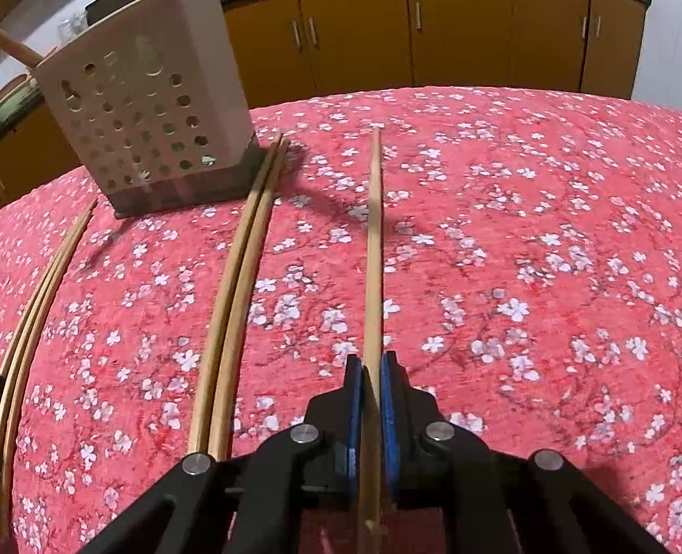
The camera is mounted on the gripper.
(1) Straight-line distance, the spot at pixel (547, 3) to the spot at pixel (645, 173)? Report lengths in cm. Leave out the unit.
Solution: 131.7
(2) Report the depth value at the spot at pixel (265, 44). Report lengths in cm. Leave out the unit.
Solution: 104.2
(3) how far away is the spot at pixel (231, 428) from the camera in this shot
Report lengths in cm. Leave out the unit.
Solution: 12.2
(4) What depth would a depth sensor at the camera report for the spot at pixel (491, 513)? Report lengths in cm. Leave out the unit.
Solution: 4.8
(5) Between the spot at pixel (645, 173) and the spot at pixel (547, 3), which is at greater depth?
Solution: spot at pixel (547, 3)
